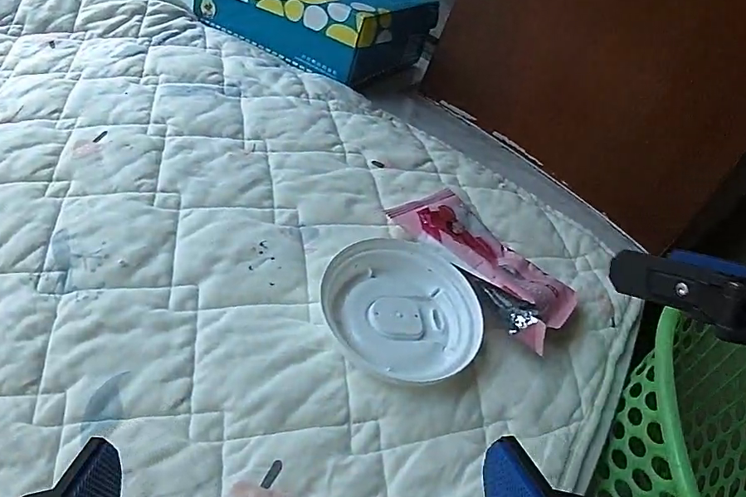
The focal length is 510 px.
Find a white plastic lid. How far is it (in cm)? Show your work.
Pixel: (401, 317)
Edge pixels: (356, 243), (448, 378)
Span in pixels = √((448 − 356)² + (378 − 243)²) = 163 px
Real span ≈ 9.5 cm
Depth = focal length × real span / span in pixels = 510 × 9.5 / 163 = 29.7 cm
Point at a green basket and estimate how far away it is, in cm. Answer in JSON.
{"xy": [706, 455], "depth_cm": 37.0}
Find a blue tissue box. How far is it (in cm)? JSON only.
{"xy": [311, 6], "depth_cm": 40.3}
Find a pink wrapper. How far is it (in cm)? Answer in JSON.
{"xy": [485, 265], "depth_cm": 29.3}
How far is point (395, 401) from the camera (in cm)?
26.2
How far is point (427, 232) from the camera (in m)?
0.308
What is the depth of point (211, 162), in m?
0.347
